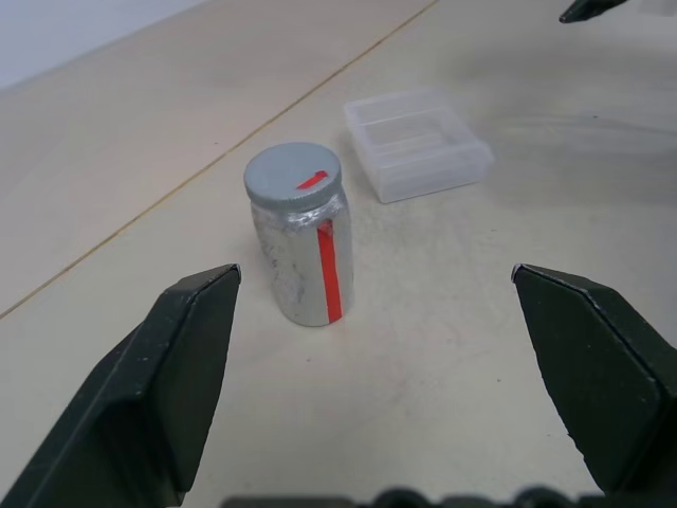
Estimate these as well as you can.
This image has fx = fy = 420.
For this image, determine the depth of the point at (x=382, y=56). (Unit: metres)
0.497 m
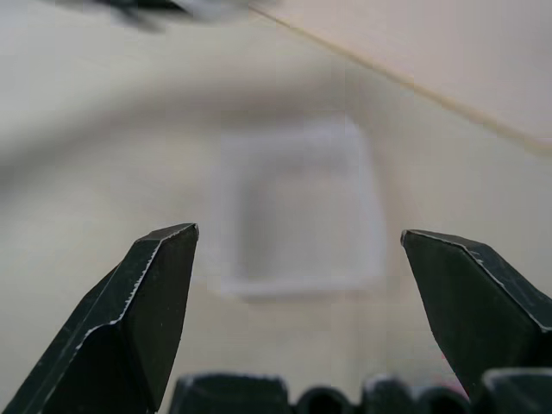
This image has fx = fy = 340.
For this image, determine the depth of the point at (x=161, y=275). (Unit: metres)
0.073 m
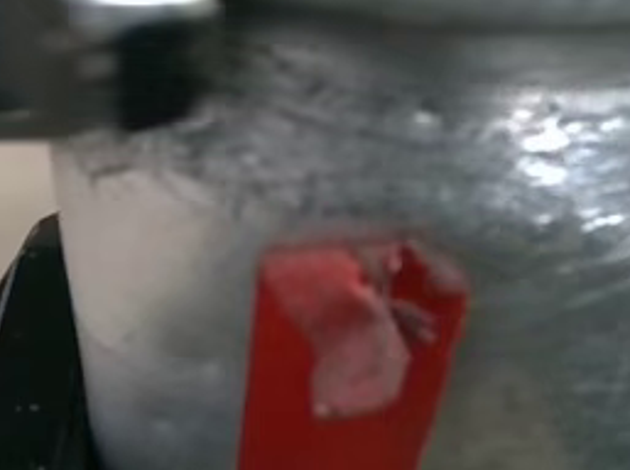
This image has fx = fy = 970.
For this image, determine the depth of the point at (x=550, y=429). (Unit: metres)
0.057 m
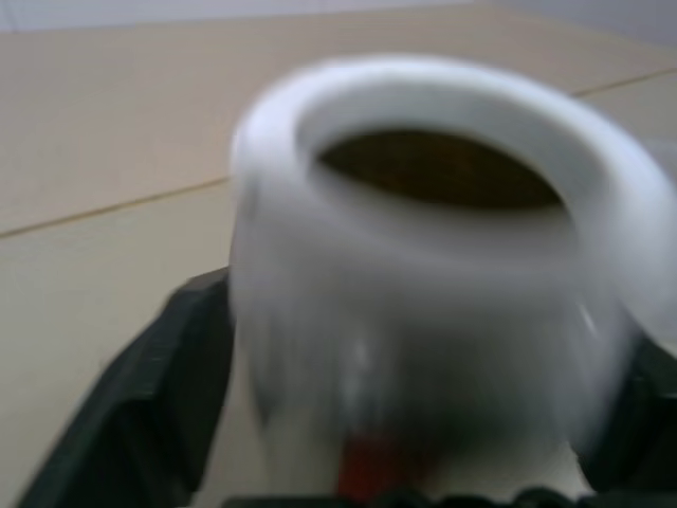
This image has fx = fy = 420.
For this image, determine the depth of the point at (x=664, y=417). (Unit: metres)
0.062 m
